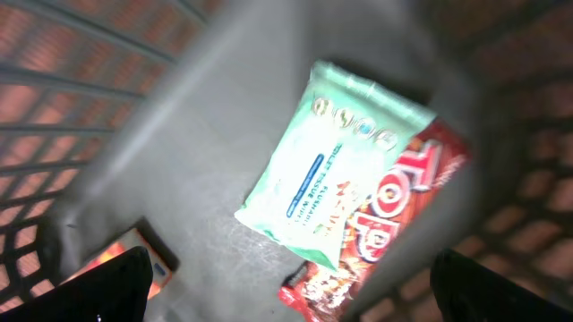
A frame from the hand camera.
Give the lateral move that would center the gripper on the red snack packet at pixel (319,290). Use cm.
2.4 cm right, roughly.

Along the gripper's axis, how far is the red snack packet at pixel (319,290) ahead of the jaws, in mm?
I'd say 83 mm.

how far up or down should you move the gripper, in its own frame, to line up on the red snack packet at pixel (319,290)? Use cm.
It's 11.2 cm down.

